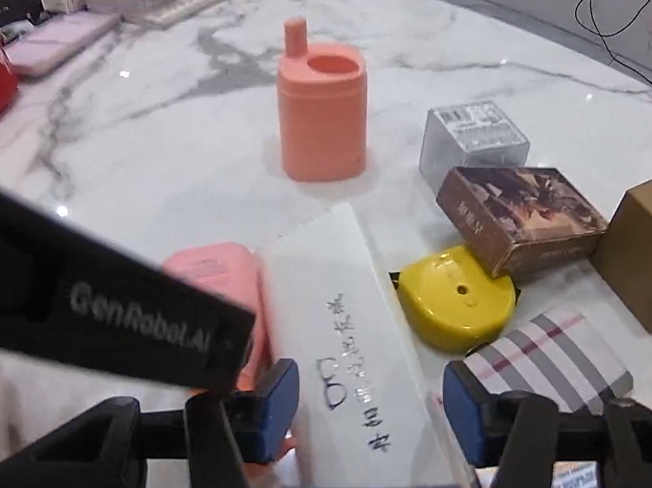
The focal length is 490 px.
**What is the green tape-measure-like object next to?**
It's yellow, not green; it's beside a white box.

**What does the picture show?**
A gripper reaches over a marbled white surface holding a long white box with handwriting, a coral container, a yellow rounded case and several small boxes.

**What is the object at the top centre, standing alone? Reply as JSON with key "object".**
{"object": "coral plastic container with a round opening and a raised knob on top"}

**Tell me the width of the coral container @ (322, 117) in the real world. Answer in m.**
0.052 metres.

